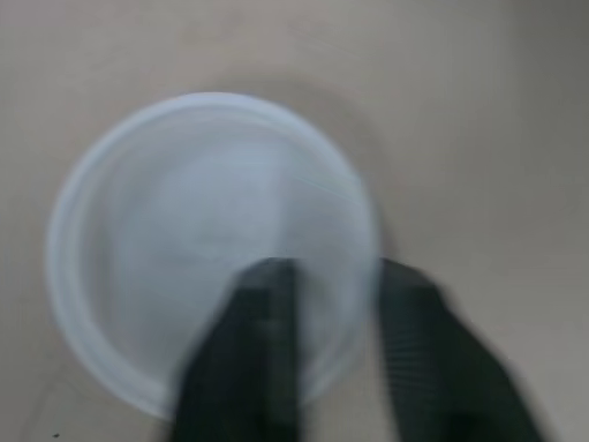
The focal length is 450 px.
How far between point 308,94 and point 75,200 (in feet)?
0.180

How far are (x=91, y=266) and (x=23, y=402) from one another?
0.035 m

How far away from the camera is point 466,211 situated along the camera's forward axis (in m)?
0.097

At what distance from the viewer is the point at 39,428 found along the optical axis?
0.096m

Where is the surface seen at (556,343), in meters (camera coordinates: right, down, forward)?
(0.055, 0.026, 0.094)

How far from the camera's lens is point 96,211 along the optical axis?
94mm

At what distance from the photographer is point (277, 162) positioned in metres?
0.100

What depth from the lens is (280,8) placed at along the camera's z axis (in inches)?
3.89

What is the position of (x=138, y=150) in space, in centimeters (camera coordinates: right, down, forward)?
(-3.3, -1.5, 9.6)

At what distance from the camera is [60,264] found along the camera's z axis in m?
0.095

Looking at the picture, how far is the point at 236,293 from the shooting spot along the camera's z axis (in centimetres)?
7.8

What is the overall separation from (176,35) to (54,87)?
0.029m

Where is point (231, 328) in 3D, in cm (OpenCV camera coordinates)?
(-1.0, 1.7, 7.0)

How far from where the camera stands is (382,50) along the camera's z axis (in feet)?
0.324

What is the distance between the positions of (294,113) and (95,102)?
0.044 metres

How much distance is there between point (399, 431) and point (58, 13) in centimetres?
10.8

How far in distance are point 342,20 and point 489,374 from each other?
76 millimetres

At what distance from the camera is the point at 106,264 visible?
9.4 centimetres
